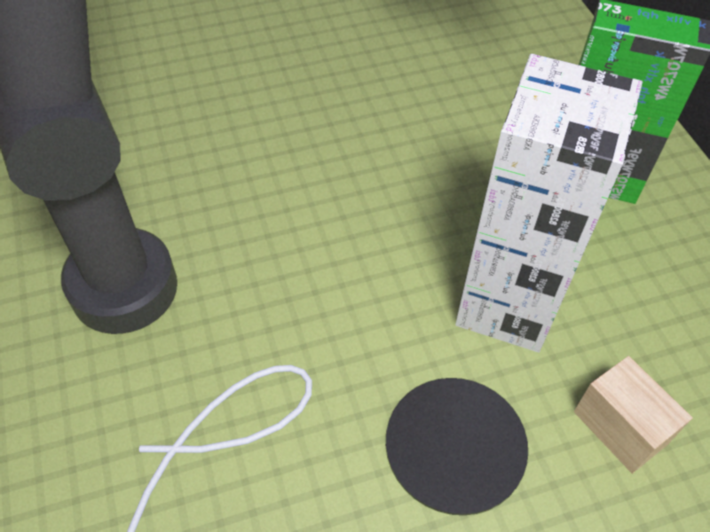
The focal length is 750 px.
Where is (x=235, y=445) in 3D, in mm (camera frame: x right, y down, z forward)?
(-86, 129, 538)

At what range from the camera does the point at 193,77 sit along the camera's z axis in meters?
0.765

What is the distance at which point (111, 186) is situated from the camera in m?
0.501

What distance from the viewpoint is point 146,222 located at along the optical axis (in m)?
0.657

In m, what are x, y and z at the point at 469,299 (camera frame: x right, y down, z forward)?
(0.086, 0.025, 0.564)

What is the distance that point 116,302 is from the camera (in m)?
0.568

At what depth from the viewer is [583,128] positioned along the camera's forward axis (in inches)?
16.69

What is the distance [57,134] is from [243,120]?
31.8 centimetres

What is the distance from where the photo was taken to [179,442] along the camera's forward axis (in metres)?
0.537

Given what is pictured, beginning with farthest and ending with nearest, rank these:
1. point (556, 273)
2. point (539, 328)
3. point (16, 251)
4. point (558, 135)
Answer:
point (16, 251) → point (539, 328) → point (556, 273) → point (558, 135)

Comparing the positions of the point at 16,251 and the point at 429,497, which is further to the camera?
the point at 16,251

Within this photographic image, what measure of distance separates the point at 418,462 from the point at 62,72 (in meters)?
0.342

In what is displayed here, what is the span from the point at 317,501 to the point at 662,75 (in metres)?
0.401

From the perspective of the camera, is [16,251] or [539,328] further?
[16,251]

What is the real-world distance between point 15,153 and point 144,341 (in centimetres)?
20.9

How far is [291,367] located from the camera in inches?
22.53

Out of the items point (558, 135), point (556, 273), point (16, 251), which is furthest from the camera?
point (16, 251)

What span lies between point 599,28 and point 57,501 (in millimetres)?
510

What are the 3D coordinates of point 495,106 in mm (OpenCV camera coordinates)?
(140, -158, 745)

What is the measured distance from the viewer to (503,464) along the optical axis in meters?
0.531

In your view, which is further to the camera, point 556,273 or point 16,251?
point 16,251

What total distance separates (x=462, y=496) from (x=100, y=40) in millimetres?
596

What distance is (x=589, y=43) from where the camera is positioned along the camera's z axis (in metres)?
0.560
